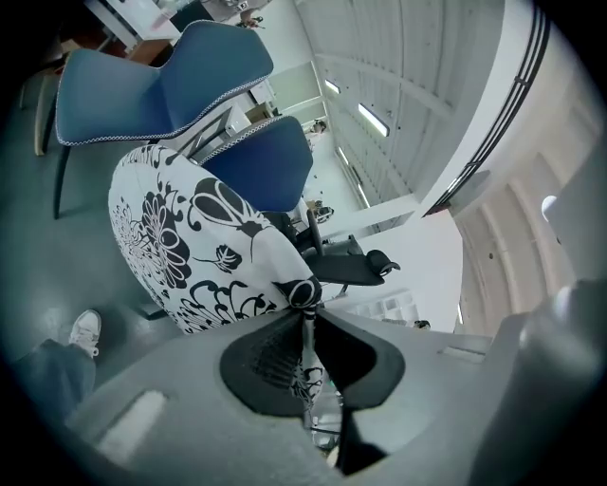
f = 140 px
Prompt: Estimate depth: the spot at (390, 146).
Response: ~252.6 cm

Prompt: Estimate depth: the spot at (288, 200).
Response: ~62.4 cm

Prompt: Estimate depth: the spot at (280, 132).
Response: ~34.8 cm

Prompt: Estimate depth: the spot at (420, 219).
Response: ~271.6 cm

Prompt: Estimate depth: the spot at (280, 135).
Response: ~35.6 cm

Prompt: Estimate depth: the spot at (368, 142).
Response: ~342.3 cm

